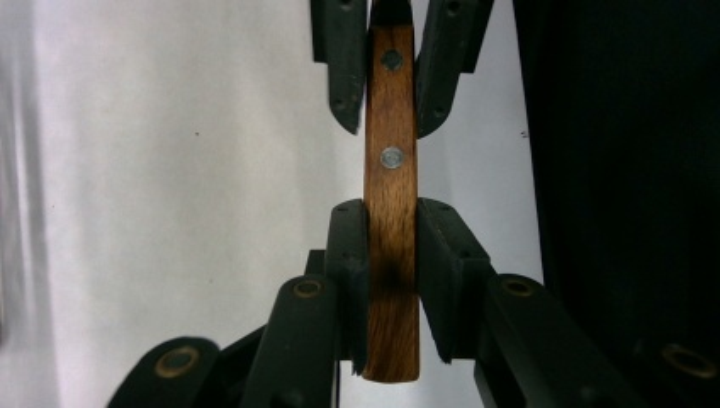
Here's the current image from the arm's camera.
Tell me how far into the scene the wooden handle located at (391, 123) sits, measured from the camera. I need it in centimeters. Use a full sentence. From the lens, the wooden handle located at (391, 123) is about 8.7 centimeters away.
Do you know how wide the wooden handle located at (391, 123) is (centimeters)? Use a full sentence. The width across the wooden handle located at (391, 123) works out to 1.2 centimeters.
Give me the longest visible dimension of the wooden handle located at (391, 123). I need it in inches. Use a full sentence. The estimate for the length of the wooden handle located at (391, 123) is 3.3 inches.
